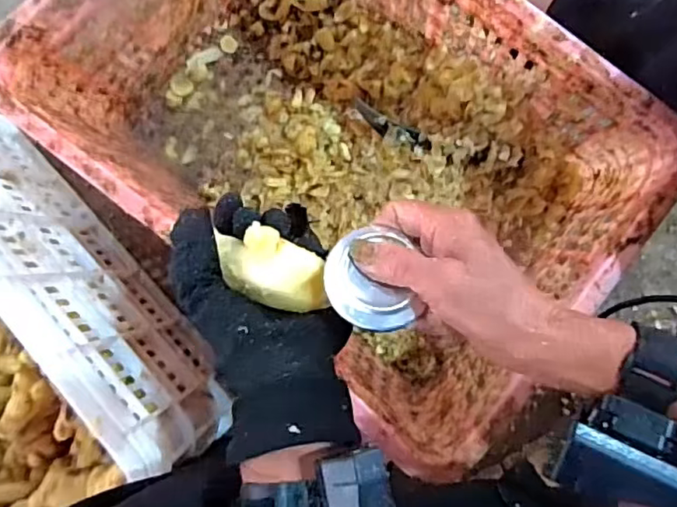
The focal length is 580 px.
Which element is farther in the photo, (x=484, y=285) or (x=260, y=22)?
(x=260, y=22)

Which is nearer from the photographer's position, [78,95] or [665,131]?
[665,131]

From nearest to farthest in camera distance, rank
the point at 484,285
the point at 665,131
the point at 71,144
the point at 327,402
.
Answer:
1. the point at 484,285
2. the point at 327,402
3. the point at 665,131
4. the point at 71,144

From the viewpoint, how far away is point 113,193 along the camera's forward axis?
1.572ft

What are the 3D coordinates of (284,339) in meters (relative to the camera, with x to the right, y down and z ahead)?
(-0.029, 0.047, 0.344)

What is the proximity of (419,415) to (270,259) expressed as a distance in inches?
11.11

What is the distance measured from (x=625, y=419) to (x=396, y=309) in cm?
12.6

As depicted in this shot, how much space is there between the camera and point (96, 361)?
1.792ft

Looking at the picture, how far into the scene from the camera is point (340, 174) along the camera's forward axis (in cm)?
68.5

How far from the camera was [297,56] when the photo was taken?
71.2 cm

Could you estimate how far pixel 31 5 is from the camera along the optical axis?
1.598 feet

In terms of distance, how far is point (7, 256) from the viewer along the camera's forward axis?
548 mm

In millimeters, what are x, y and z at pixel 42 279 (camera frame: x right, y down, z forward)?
(-270, 20, 563)

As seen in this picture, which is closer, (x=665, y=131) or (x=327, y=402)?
(x=327, y=402)

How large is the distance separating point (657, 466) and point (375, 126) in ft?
1.52

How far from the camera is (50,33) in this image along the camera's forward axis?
51.7cm

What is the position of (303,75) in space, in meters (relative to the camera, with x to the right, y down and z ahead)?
(-0.043, -0.228, 0.717)

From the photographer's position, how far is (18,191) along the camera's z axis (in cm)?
66.6

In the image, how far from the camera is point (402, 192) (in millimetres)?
641

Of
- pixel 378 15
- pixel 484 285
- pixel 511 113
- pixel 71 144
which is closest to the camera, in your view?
pixel 484 285

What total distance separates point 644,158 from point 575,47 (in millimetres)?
130

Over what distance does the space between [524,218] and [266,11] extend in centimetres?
41.2

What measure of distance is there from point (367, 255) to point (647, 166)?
1.013 feet
